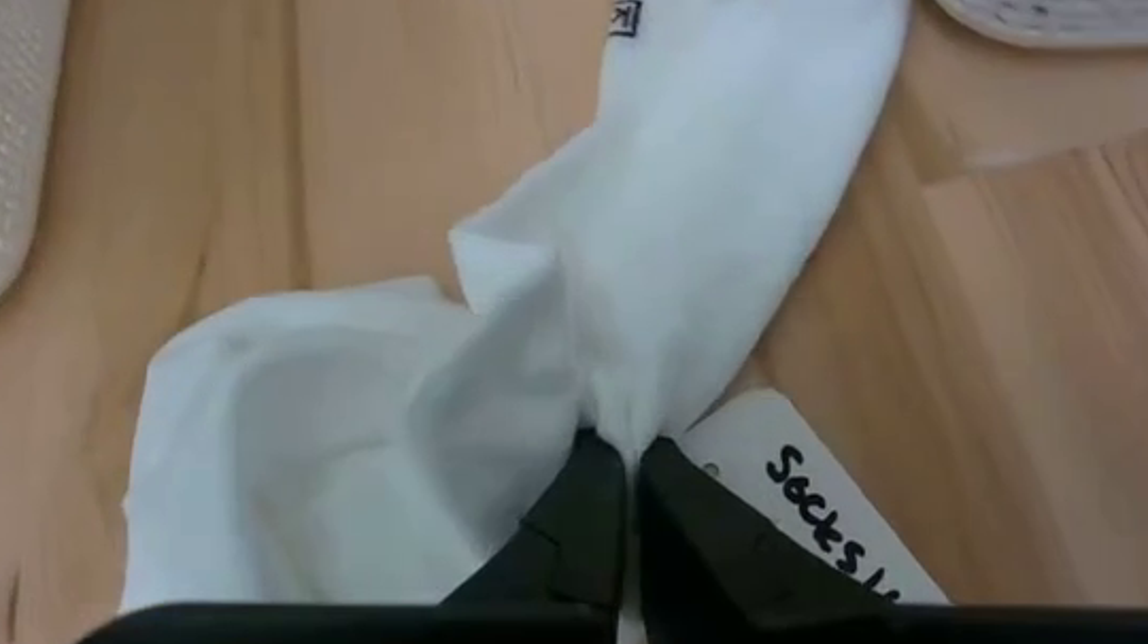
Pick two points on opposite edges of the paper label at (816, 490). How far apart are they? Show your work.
Real size ~ 3.8 cm
Edge pixels: (717, 412), (939, 587)
Size in the image = sqrt((939 - 717)**2 + (587 - 412)**2) = 283 px
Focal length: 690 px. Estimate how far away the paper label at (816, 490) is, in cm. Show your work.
Depth = focal length * real size / size in the image = 690 * 3.8 / 283 = 9.3 cm
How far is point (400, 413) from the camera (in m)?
0.108
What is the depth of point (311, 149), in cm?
12.7
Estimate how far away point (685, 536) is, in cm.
7.0
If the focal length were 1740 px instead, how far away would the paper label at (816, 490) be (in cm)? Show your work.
Depth = focal length * real size / size in the image = 1740 * 3.8 / 283 = 23.4 cm
